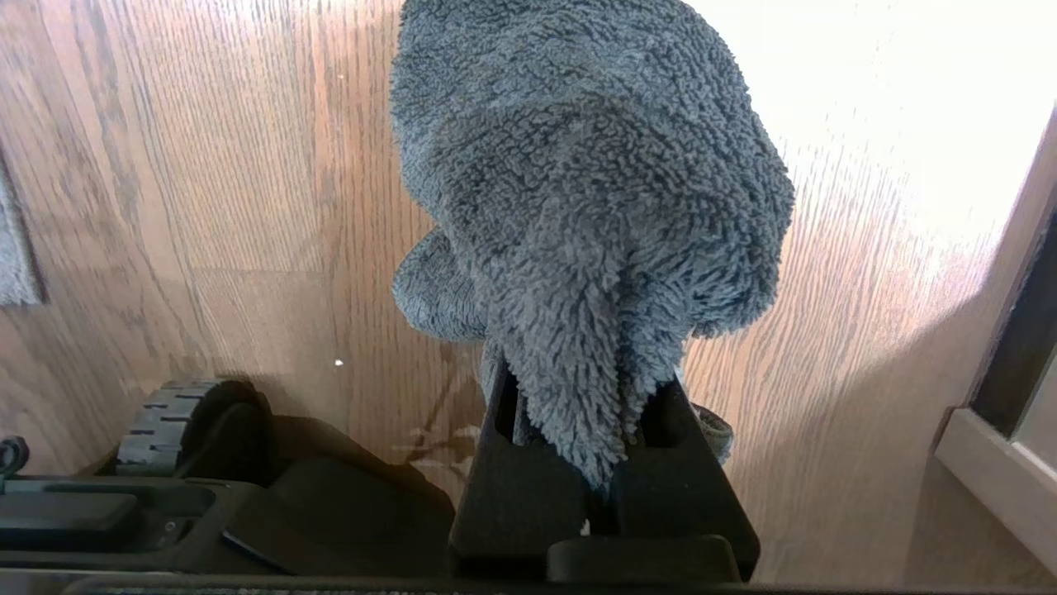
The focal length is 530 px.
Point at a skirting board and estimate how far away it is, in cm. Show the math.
Pixel: (1000, 469)
Edges: (989, 508), (1039, 459)
Size in pixels = sqrt((1039 - 989)^2 + (508 - 459)^2) = 70 px
True size: about 6.1 cm
Distance = focal length * true size / size in pixels = 530 * 6.1 / 70 = 46.2 cm
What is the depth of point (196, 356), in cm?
53.5
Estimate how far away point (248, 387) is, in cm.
54.1
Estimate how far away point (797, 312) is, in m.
0.497
